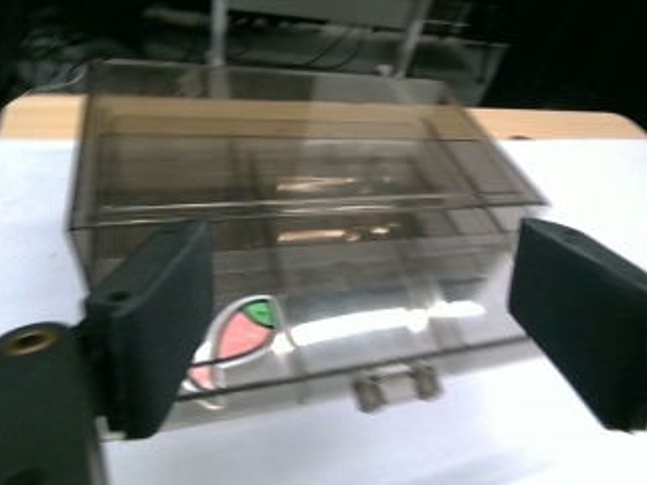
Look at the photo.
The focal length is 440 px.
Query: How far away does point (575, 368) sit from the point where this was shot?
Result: 8.4cm
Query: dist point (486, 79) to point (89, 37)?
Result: 166.0cm
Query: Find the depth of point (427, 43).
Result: 226.3cm
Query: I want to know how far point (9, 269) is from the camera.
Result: 26.2cm
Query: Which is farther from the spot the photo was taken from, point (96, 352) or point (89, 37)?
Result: Point (89, 37)
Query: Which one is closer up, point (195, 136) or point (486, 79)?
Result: Point (195, 136)
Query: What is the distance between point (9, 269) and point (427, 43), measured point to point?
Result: 237.7cm
